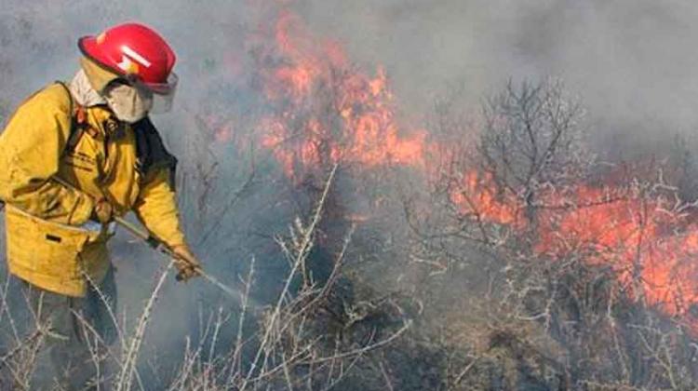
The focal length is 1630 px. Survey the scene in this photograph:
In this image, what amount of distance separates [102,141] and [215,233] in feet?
15.1

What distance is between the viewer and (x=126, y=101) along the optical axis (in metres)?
6.20

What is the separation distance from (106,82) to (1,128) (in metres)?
6.02

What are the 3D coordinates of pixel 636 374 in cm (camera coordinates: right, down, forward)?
(162, 101, 920)

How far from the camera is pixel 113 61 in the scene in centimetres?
604

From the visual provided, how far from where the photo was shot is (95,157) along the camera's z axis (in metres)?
6.38

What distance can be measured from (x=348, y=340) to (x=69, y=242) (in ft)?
11.6

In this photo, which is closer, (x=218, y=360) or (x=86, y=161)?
(x=86, y=161)

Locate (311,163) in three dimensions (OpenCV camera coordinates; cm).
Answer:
(-30, -26, 1295)

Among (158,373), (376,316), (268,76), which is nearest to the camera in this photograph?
(158,373)

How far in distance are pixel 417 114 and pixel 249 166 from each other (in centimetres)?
301

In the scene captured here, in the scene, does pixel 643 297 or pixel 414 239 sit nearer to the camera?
pixel 643 297

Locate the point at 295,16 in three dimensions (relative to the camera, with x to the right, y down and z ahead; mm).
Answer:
(-577, -1932, 17562)

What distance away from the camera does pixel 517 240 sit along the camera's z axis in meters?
11.3

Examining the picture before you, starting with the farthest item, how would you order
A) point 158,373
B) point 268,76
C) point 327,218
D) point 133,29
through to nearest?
point 268,76, point 327,218, point 158,373, point 133,29

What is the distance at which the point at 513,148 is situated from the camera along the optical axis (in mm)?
12477

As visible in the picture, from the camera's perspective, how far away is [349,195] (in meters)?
13.2

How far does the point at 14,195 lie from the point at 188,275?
1123mm

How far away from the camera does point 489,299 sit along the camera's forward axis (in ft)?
36.6

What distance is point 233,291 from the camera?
682 cm

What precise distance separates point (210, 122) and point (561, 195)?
306cm

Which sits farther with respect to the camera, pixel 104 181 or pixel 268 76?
pixel 268 76

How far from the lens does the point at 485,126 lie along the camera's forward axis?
13797mm
